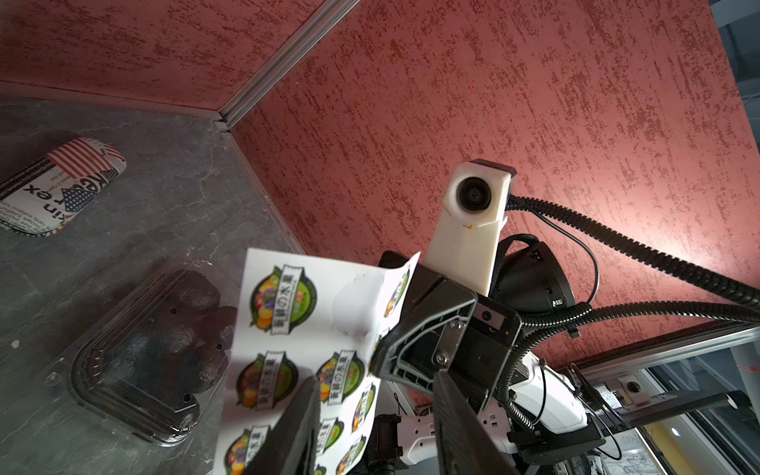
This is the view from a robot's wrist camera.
horizontal and vertical fingertip correction for the sheet @ (296, 329) - Left: 2.6 centimetres, then up: 2.4 centimetres
the sheet @ (296, 329) depth estimate - 8.5 centimetres
